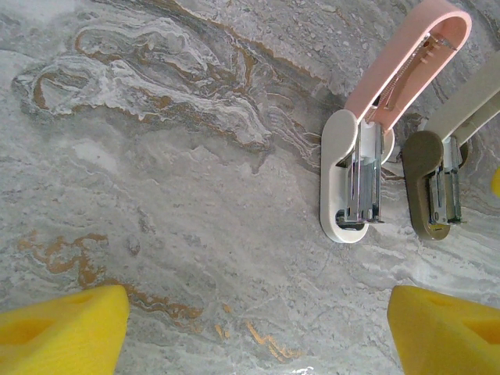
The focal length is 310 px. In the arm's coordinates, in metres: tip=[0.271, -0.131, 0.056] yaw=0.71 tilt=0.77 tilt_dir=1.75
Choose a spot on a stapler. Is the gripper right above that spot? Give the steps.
Stapler: pixel (434, 151)
Going straight down, the gripper lands at: (214, 287)
Offset right in the image ~ 0.121 m
Offset up in the image ~ 0.070 m
Image right, in the arm's axes = (cos(yaw), sin(yaw)) = (cos(0.71), sin(0.71)) = (0.758, 0.652)
Image up, in the arm's axes = (-sin(yaw), cos(yaw)) = (-0.652, 0.758)
Move = offset right * image right + offset up * image up = 0.121 * (0.758, 0.652) + 0.070 * (-0.652, 0.758) = (0.046, 0.132) m
Goal = tip + move = (0.271, -0.131) + (0.046, 0.132) = (0.317, 0.001) m
Distance to move = sqrt(0.046**2 + 0.132**2) = 0.140 m
Lined up (within 0.02 m)? 0.140 >= 0.02, so no
